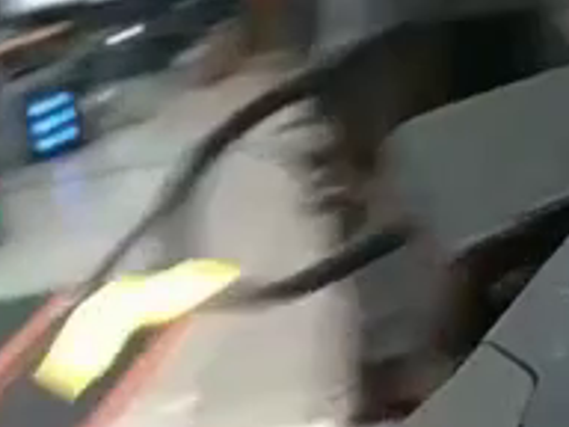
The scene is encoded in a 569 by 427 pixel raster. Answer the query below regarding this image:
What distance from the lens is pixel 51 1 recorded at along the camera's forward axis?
5417 millimetres

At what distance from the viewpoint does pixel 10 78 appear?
18.100ft

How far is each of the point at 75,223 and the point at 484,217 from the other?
4661 millimetres

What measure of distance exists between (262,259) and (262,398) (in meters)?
0.807

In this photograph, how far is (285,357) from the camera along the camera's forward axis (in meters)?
2.915

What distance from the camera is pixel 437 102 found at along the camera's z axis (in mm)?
234

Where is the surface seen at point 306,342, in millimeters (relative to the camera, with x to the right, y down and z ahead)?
(81, 381, 2988)

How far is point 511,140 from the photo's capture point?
184 mm

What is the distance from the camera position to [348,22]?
230 mm

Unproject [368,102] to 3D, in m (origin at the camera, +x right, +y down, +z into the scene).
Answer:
(0.021, -0.027, 0.239)

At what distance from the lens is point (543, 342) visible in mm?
75

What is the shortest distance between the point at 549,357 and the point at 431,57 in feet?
0.541

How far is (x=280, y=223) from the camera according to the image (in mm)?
3761

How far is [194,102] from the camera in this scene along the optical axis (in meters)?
5.990

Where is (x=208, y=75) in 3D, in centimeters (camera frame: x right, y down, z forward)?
(-41.8, -81.7, 588.1)
